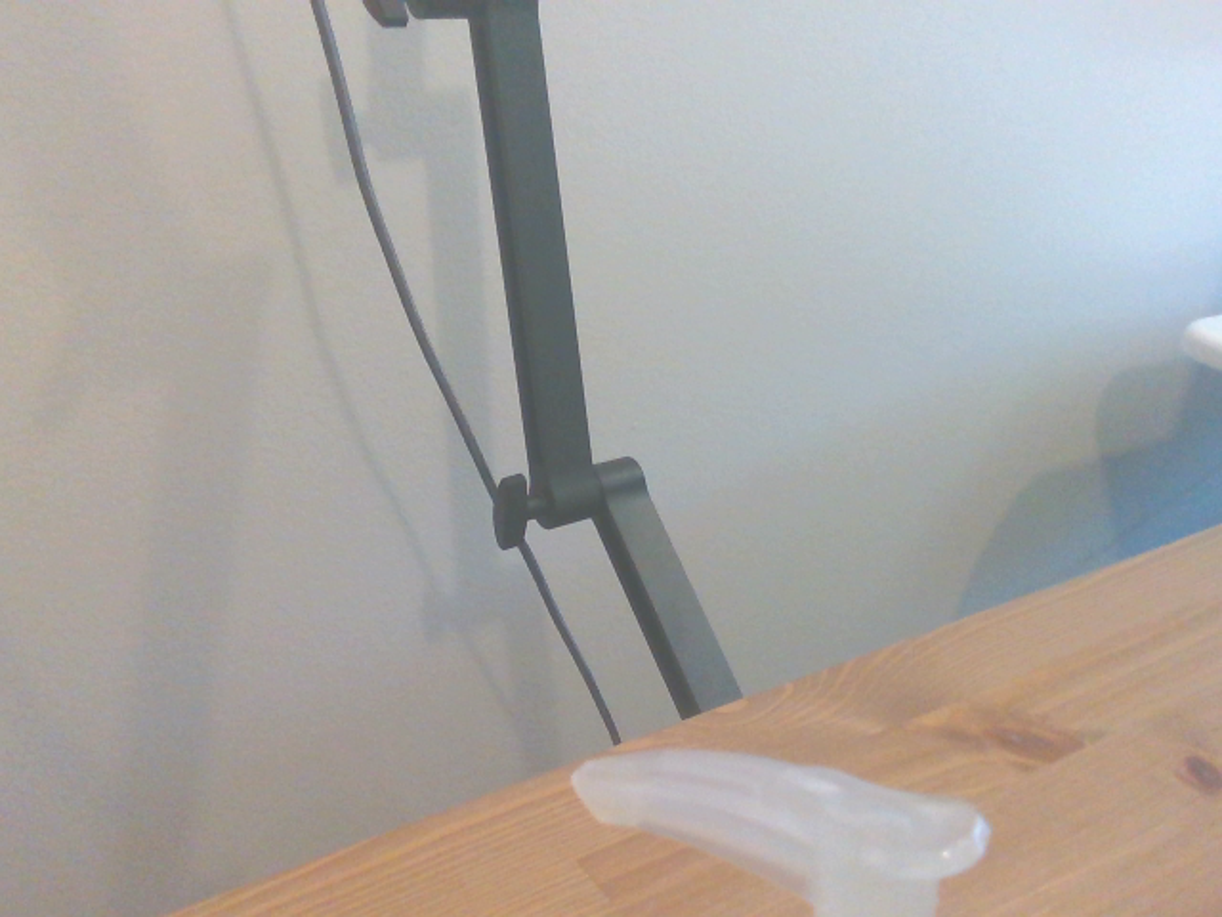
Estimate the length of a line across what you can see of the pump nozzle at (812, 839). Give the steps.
Real span ≈ 12.1 cm
Opposite edges: (572, 781), (956, 874)
Apparent span = √((956 − 572)² + (874 − 781)²) = 395 px
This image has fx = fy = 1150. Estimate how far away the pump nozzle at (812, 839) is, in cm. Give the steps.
Distance = focal length × real span / apparent span = 1150 × 12.1 / 395 = 35.2 cm
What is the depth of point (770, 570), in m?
0.85
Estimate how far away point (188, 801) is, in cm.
68.8
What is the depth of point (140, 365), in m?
0.58
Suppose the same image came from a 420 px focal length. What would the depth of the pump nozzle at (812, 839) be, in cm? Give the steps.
Distance = focal length × real span / apparent span = 420 × 12.1 / 395 = 12.9 cm
